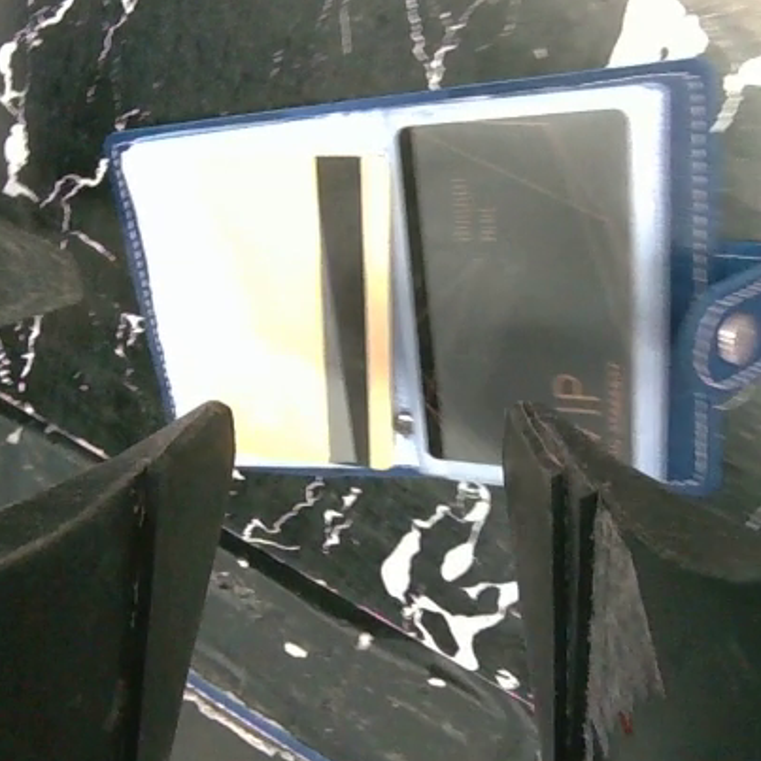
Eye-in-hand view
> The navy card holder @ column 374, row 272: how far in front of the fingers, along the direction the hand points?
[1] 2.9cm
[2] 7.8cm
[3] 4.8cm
3
